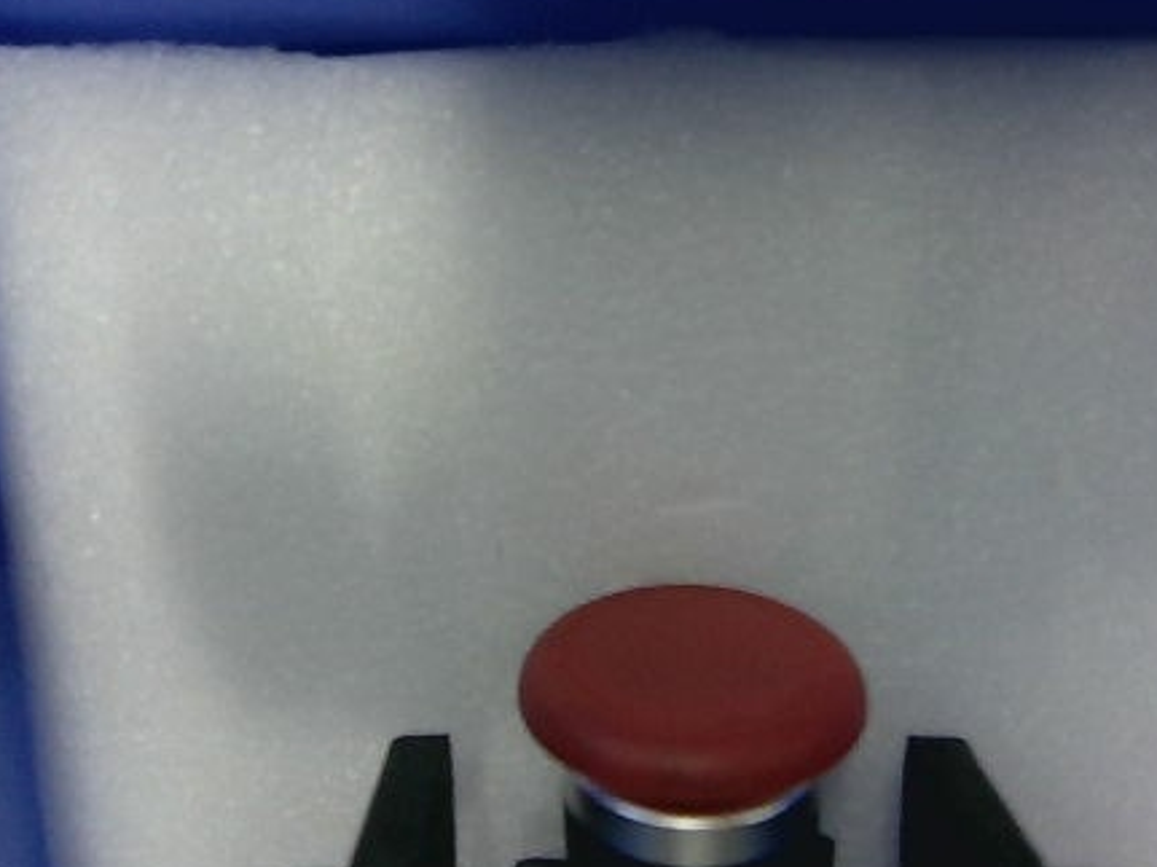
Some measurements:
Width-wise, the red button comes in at 3.6 cm.
